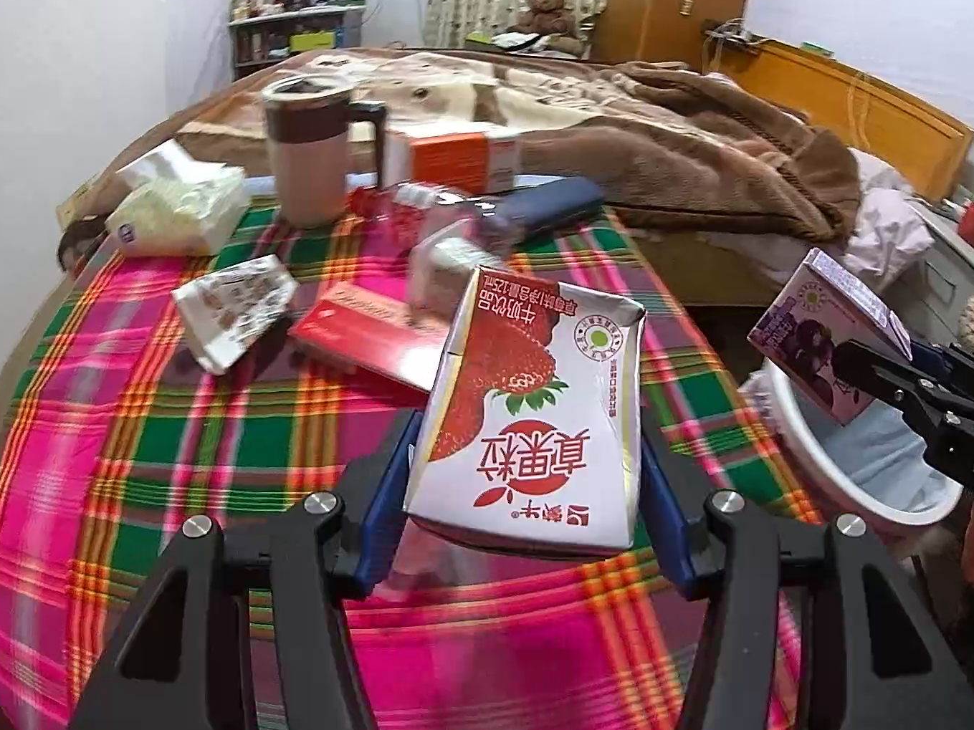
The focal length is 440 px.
Looking at the red-and-white strawberry milk carton located at 532,410, how wide is it in cm?
4.9

Which is at less depth: the red-and-white strawberry milk carton located at 532,410 or the plaid-covered table located at 173,445?
red-and-white strawberry milk carton

